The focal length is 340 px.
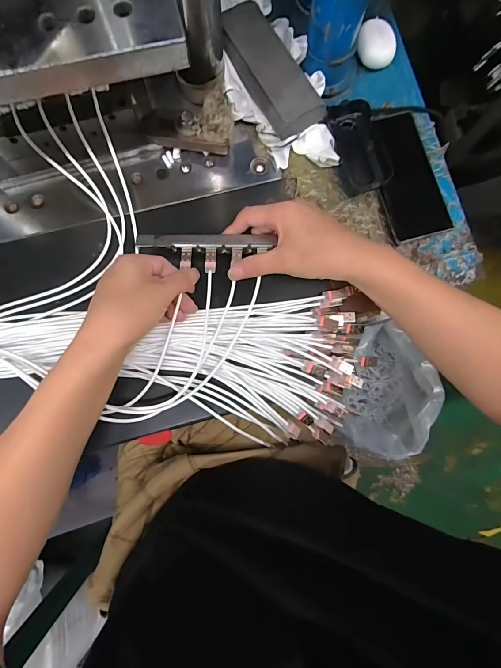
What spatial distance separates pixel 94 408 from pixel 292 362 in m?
0.205

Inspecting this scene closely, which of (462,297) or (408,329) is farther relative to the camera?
(408,329)

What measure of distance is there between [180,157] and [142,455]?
1.464 ft

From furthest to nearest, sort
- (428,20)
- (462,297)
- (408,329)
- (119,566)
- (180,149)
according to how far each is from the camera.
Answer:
(428,20) → (119,566) → (180,149) → (408,329) → (462,297)

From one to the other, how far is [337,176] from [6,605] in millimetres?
529

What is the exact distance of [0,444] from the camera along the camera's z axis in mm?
278

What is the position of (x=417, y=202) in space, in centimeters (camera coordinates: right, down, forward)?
(21.0, -16.6, 43.4)

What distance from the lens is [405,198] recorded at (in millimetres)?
443

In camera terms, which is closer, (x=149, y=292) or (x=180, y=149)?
(x=149, y=292)

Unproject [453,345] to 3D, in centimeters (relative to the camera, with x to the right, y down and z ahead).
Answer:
(20.0, 1.1, 33.8)

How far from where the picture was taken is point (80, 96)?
370mm

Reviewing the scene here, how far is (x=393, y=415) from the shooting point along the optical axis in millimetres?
1020

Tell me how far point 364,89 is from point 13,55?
39.8 cm

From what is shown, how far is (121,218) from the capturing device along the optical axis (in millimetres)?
396

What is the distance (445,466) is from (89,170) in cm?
139.4

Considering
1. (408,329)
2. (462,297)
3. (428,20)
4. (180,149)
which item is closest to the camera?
(462,297)

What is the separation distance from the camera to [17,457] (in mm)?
273

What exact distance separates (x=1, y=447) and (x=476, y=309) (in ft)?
1.394

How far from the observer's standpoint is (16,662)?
49.2 cm

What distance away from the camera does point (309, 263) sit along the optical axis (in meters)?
0.344

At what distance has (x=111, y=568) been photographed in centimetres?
47.8

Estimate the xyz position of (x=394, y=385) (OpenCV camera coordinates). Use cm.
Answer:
(42.1, 14.9, 100.8)

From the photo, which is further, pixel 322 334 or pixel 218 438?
pixel 218 438
